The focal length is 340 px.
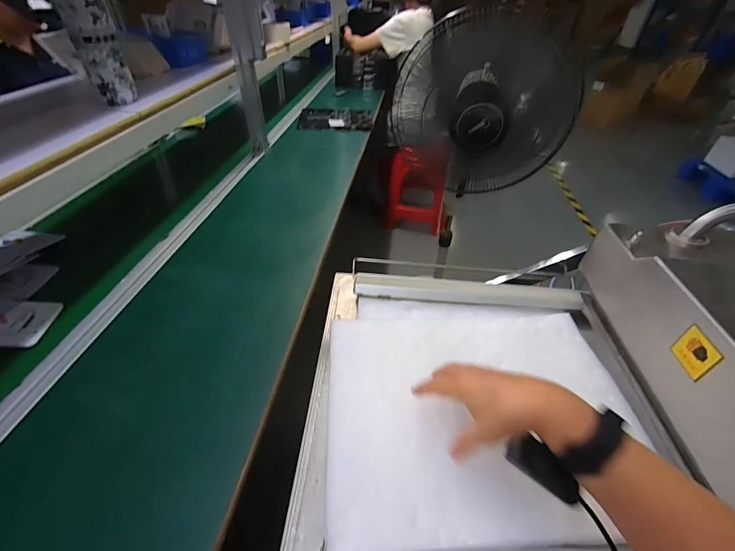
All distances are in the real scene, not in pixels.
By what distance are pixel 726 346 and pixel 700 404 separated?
0.075m

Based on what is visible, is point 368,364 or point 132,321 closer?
point 368,364

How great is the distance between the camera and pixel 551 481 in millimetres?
330

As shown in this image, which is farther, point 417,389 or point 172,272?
point 172,272

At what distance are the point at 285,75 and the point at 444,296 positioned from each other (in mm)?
1943

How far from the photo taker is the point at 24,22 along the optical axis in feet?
3.342

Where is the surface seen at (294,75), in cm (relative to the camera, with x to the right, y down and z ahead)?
(-43.6, -119.1, 203.5)

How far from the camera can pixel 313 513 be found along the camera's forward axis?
0.387 metres

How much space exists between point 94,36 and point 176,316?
0.481 m

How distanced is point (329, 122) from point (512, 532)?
3.943 ft

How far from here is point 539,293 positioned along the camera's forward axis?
2.022 feet

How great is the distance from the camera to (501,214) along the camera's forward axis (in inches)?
75.43

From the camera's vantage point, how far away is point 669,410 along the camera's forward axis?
424 millimetres

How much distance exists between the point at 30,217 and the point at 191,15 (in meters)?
0.661

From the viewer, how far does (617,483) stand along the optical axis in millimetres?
299

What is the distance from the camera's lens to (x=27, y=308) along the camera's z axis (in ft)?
1.747

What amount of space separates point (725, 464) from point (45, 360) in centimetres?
84.2

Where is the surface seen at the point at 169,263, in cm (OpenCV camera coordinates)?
(-37.8, -2.2, 65.4)

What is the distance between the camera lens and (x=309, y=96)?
1.455 meters

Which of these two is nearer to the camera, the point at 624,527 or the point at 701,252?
the point at 624,527

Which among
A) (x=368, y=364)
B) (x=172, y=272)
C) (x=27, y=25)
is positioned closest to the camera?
(x=368, y=364)

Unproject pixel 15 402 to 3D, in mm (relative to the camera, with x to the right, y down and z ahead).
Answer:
(-452, 163, 439)

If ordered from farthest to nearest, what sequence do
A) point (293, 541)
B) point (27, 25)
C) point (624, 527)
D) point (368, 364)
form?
point (27, 25) > point (368, 364) > point (293, 541) > point (624, 527)
